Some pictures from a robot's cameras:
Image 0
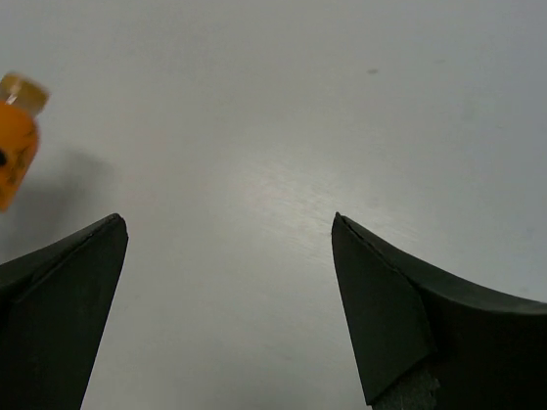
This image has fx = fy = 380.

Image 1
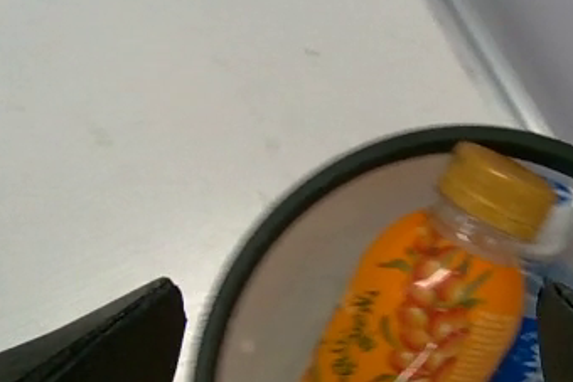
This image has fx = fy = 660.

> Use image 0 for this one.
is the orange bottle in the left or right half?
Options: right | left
left
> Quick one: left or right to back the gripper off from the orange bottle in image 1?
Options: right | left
left
